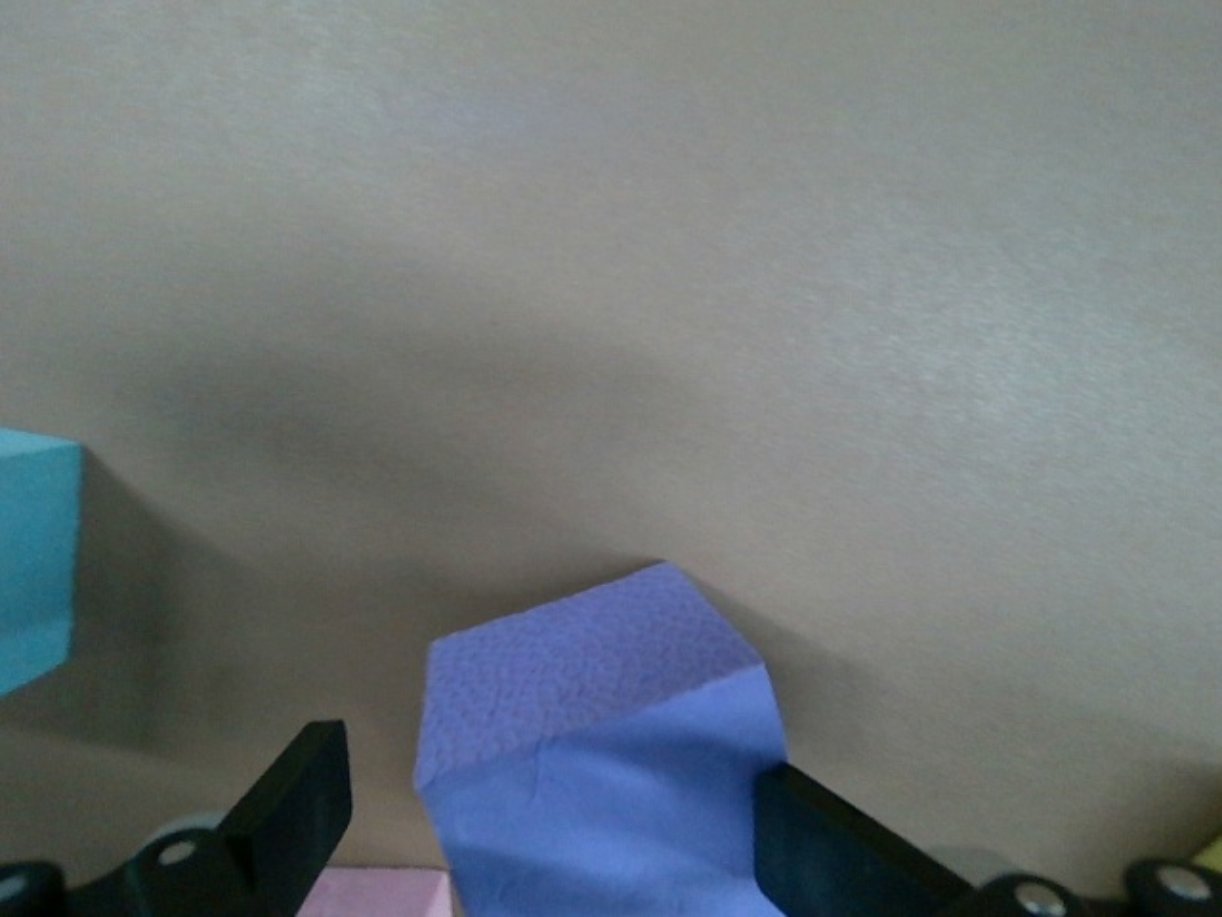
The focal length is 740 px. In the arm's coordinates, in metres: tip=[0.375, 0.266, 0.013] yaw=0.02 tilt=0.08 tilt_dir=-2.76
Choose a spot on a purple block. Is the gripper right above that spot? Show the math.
Purple block: at (600, 730)
Where the gripper would land: (567, 730)
Error right in the picture ≈ 0.011 m
Error up in the picture ≈ 0.021 m
Picture right, in the arm's axes = (cos(yaw), sin(yaw)) = (cos(0.02), sin(0.02)) = (1.000, 0.020)
Picture up, in the arm's axes = (-sin(yaw), cos(yaw)) = (-0.020, 1.000)
Move = error right × picture right + error up × picture up = 0.011 × (1.000, 0.020) + 0.021 × (-0.020, 1.000) = (0.011, 0.021) m
New position = tip + move = (0.375, 0.266) + (0.011, 0.021) = (0.386, 0.287) m
Distance to move = √(0.011² + 0.021²) = 0.024 m
Lined up (within 0.02 m)? 0.024 ≥ 0.02, so no
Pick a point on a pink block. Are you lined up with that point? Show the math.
Pink block: at (396, 883)
Where the gripper would land: (567, 730)
Error right in the picture ≈ -0.047 m
Error up in the picture ≈ -0.051 m
Picture right, in the arm's axes = (cos(yaw), sin(yaw)) = (cos(0.02), sin(0.02)) = (1.000, 0.020)
Picture up, in the arm's axes = (-sin(yaw), cos(yaw)) = (-0.020, 1.000)
Move = error right × picture right + error up × picture up = -0.047 × (1.000, 0.020) + (-0.051) × (-0.020, 1.000) = (-0.046, -0.052) m
New position = tip + move = (0.375, 0.266) + (-0.046, -0.052) = (0.329, 0.214) m
Distance to move = √((-0.046)² + (-0.052)²) = 0.069 m
Lined up (within 0.02 m)? 0.069 ≥ 0.02, so no
